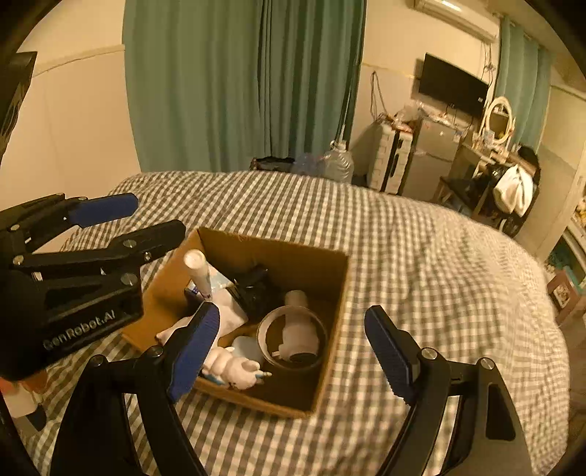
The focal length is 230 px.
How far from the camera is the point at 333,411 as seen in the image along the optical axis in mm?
214

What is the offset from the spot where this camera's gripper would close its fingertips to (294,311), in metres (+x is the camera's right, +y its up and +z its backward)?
(0.007, -0.045, -0.147)

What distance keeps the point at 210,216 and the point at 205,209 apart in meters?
0.031

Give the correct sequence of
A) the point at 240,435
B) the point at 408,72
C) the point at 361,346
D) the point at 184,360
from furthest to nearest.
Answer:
1. the point at 408,72
2. the point at 361,346
3. the point at 240,435
4. the point at 184,360

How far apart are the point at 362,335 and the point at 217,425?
22.8 centimetres

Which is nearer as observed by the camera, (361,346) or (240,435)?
(240,435)

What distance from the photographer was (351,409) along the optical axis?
0.689 ft

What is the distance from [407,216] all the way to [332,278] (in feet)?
0.903

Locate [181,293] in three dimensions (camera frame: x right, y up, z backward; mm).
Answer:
(-147, -64, -280)

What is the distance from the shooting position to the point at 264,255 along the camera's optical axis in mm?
295

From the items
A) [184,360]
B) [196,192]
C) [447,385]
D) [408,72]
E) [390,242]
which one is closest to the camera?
[447,385]

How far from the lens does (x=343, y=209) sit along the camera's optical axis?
0.486 m

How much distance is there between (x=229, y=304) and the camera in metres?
0.283

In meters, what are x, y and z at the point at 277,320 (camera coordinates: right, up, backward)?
(-0.014, -0.098, -0.289)

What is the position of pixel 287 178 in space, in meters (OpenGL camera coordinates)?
(-0.001, 0.188, -0.597)

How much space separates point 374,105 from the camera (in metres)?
1.651

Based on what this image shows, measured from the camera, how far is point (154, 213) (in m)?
0.463

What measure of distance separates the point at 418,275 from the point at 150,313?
407mm

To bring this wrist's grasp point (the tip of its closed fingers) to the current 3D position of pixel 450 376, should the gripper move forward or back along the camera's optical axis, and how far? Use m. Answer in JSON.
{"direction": "back", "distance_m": 0.074}

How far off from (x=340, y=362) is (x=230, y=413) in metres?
0.157

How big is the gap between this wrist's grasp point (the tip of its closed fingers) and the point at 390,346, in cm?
6.5

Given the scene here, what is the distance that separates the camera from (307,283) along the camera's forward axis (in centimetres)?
30.5

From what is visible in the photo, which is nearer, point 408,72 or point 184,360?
point 184,360

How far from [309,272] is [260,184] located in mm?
348

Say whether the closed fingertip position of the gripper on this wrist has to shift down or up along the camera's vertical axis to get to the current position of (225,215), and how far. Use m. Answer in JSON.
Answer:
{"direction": "up", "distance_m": 0.105}

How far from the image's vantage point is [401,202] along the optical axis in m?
0.479

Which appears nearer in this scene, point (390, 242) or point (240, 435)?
point (240, 435)
